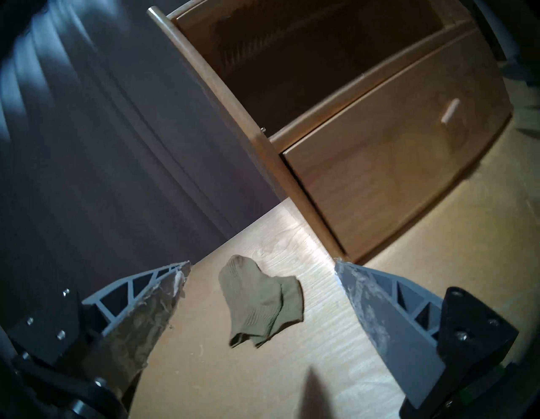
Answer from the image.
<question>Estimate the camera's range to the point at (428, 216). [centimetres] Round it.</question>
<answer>21 centimetres</answer>
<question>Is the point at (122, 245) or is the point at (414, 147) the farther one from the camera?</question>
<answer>the point at (122, 245)</answer>
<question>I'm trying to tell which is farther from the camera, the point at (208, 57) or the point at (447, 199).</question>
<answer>the point at (208, 57)</answer>
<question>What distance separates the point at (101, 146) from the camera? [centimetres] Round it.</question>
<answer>92 centimetres</answer>
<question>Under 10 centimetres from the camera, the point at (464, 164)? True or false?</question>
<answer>false</answer>
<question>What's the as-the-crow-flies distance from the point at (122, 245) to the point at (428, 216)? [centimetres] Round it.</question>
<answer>128 centimetres</answer>
